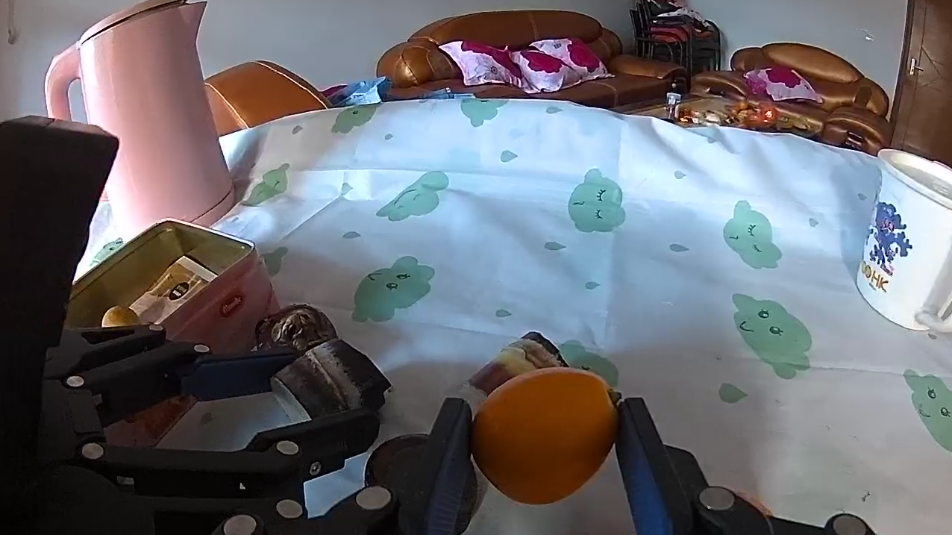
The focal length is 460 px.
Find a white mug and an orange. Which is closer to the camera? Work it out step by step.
White mug: at (930, 224), depth ≈ 19.4 cm
Orange: at (545, 430), depth ≈ 10.8 cm
Depths: 10.8 < 19.4
Closer to the camera: orange
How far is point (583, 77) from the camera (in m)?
2.70
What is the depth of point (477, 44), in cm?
232.0
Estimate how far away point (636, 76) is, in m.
3.03
